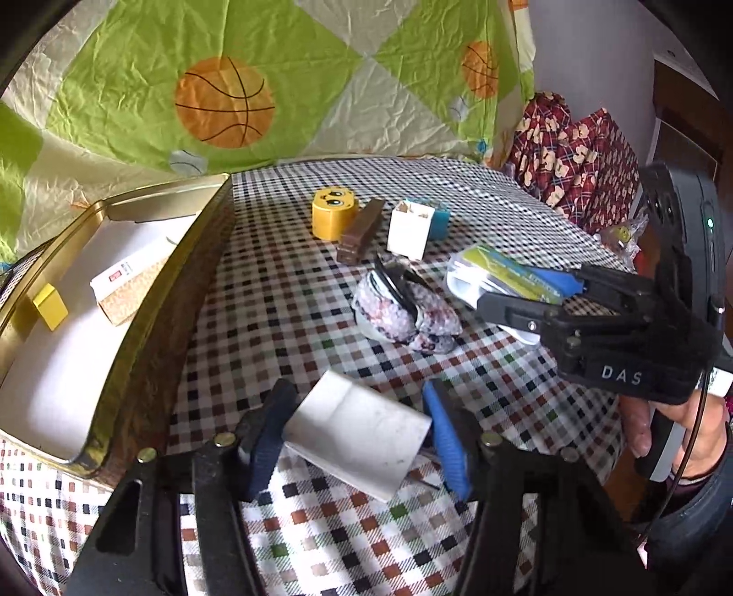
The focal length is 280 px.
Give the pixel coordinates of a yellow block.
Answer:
(50, 305)

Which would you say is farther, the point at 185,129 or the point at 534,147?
the point at 534,147

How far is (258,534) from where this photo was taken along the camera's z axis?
8.2cm

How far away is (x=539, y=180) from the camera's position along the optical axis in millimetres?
632

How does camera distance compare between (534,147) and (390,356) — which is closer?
(390,356)

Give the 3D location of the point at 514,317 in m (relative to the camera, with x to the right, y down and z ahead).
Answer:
(0.085, 0.002, 0.136)

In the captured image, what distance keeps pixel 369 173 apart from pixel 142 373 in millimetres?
421

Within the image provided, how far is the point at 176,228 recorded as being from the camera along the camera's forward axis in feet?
0.799

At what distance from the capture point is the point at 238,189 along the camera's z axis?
13.23 inches

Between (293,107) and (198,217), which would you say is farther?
(293,107)

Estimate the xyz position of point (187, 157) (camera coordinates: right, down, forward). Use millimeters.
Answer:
(-264, -241, 324)

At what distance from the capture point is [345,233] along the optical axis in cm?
21.1

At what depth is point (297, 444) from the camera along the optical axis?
0.293 ft

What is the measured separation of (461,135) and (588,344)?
623mm

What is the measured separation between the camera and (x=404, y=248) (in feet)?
0.749

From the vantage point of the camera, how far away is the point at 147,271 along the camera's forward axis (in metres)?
0.151

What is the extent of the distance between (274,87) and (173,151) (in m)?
0.180

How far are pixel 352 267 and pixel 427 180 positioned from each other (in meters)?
0.301

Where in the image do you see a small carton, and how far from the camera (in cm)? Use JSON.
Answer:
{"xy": [128, 284], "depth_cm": 14.0}
